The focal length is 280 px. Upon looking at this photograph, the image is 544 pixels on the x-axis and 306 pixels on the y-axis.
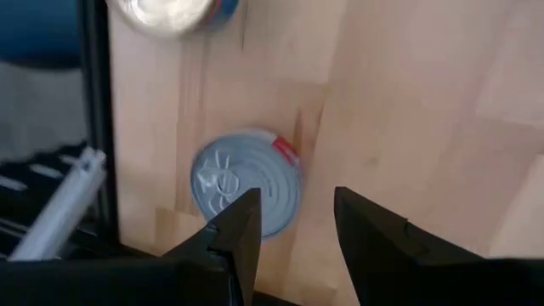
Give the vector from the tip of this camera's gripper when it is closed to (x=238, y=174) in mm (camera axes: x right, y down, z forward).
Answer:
(-34, -3, 93)

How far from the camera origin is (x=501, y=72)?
6.54 inches

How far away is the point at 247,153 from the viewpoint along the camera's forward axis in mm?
196

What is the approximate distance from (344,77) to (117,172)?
0.235 m

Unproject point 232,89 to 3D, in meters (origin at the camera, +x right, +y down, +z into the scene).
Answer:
(-0.030, -0.050, 0.218)

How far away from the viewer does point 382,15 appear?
0.175 metres

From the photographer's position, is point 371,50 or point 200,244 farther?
point 371,50

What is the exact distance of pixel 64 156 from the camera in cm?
28.5

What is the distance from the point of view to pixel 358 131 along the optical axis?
200mm

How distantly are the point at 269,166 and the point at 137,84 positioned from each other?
0.144 m

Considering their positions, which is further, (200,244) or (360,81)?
(360,81)

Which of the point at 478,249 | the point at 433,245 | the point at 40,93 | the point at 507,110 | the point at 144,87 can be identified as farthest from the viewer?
the point at 40,93

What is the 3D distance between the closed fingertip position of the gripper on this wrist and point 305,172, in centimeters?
11.4

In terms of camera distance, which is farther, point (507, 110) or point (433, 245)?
point (507, 110)

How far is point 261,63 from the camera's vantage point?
0.205m

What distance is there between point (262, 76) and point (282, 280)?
0.615ft

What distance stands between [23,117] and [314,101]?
0.306 metres

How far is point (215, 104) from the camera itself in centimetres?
22.6

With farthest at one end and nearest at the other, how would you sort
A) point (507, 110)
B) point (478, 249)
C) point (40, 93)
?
point (40, 93) > point (478, 249) > point (507, 110)

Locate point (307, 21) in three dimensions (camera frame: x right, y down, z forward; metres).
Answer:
(0.026, -0.090, 0.188)

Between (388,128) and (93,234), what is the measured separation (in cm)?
30.0

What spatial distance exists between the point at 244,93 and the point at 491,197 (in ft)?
0.630

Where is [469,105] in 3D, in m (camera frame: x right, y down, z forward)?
(0.129, -0.031, 0.176)

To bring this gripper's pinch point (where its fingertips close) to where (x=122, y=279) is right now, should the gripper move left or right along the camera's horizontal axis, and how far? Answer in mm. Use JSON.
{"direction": "left", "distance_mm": 29}

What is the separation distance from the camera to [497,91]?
0.556 feet

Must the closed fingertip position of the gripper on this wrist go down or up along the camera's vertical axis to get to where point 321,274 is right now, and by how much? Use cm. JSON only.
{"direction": "down", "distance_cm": 9.0}

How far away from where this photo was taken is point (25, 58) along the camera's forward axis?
0.265 m
